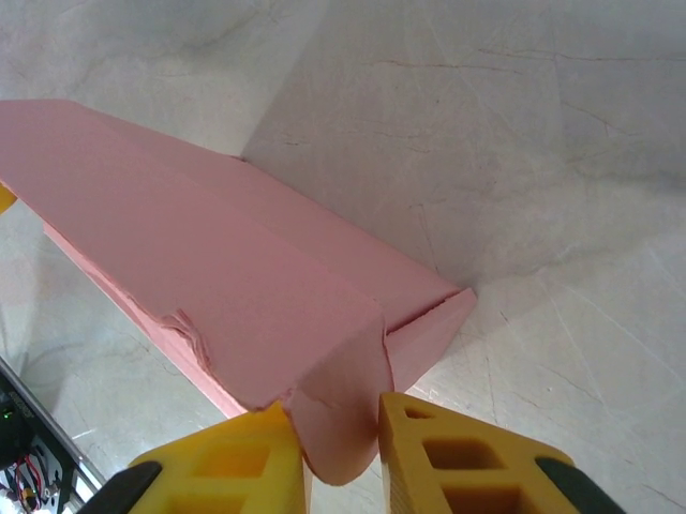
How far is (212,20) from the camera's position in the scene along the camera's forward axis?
0.249 metres

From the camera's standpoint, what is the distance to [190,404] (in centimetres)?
29.7

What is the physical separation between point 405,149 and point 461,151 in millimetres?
26

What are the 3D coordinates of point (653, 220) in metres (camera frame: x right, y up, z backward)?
(0.111, 0.014, -0.147)

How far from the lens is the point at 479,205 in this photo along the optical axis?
0.178 metres

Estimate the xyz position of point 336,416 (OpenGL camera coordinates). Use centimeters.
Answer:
(0.0, -2.9, -7.8)

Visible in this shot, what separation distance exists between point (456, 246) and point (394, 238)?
3.0 cm

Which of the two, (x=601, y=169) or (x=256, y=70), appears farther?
(x=256, y=70)

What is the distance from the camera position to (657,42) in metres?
0.142

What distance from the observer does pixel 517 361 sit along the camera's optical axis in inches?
6.94

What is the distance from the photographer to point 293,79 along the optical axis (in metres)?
0.222

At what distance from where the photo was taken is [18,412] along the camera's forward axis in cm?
44.0

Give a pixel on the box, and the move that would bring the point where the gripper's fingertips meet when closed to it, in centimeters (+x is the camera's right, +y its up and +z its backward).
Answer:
(193,247), offset (-3.3, 3.7, 0.1)

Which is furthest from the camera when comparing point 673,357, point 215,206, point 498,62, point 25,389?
point 25,389

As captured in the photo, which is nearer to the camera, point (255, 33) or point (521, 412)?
point (521, 412)

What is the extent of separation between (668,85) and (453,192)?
0.080 metres

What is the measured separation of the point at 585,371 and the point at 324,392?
0.442 ft

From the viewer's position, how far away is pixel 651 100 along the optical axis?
144 millimetres
